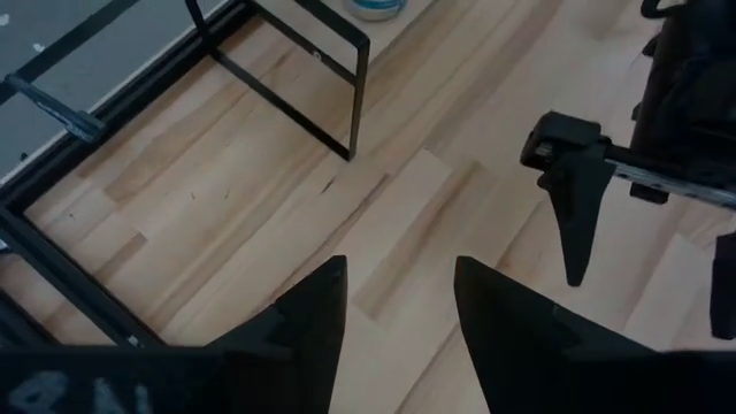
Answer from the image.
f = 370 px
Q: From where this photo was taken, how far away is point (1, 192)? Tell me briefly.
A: Seen from the camera, point (1, 192) lies at a depth of 33.0 cm.
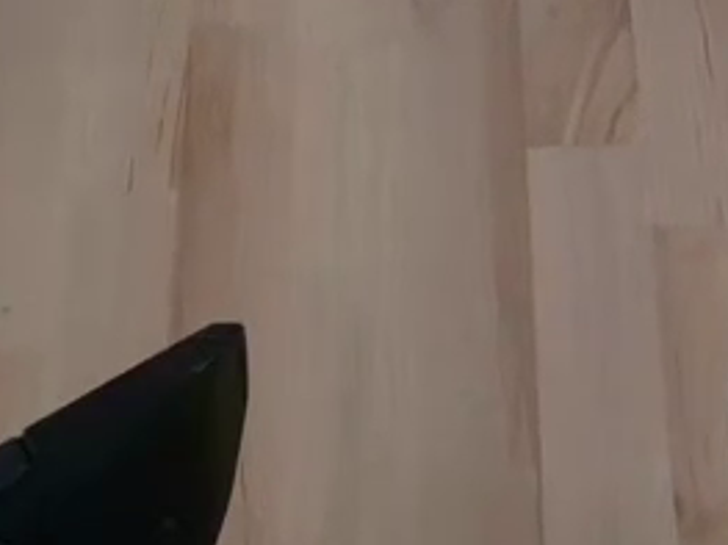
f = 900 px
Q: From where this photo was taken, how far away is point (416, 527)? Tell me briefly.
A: Seen from the camera, point (416, 527) lies at a depth of 32.2 cm.
